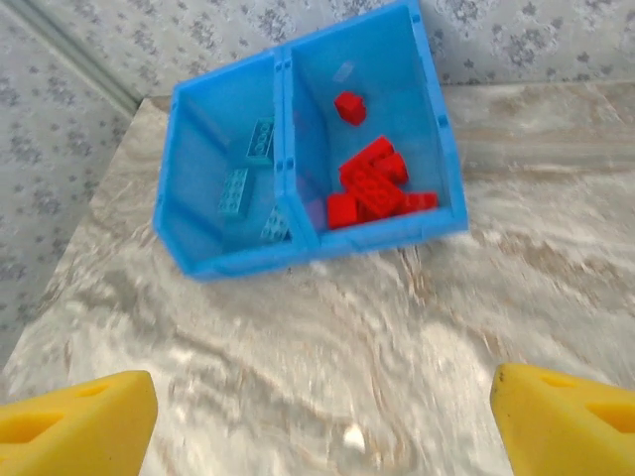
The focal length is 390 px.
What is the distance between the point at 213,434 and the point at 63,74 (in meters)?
0.614

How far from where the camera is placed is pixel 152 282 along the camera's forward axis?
52.0cm

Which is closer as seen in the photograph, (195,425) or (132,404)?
(132,404)

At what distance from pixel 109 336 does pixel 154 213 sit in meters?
0.214

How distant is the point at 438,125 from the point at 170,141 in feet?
0.976

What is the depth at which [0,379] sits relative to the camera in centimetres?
55.0

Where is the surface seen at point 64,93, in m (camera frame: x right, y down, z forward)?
(-0.424, -0.242, 0.640)

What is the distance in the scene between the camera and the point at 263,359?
0.420m

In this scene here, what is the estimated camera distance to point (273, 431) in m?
0.385

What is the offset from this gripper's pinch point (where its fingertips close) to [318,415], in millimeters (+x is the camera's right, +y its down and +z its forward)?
(-1, 137, 283)

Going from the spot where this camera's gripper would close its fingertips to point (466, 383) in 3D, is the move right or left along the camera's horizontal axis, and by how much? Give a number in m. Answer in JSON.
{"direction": "right", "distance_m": 0.130}

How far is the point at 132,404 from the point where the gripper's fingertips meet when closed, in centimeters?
4.3

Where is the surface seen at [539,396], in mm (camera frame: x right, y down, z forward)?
(43, 31, 75)

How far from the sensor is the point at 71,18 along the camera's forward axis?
22.98 inches

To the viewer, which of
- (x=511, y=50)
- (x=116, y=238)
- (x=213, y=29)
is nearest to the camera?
(x=511, y=50)

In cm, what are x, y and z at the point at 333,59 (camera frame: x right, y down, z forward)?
(1.7, -20.9, 44.8)

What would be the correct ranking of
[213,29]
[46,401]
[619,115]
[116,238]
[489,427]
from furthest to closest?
[116,238], [213,29], [619,115], [489,427], [46,401]

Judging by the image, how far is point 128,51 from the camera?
618mm

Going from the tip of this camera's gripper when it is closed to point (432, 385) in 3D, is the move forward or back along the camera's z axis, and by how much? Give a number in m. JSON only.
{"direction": "forward", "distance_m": 0.258}

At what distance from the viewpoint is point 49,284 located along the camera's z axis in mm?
594

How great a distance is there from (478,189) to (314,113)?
209 millimetres

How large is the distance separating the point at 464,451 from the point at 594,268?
0.197 m

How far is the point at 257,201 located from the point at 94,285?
0.276 metres

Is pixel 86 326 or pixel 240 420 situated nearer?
pixel 240 420

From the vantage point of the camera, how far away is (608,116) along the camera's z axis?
392mm

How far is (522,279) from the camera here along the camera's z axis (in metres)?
0.360

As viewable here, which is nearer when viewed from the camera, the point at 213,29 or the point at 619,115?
the point at 619,115
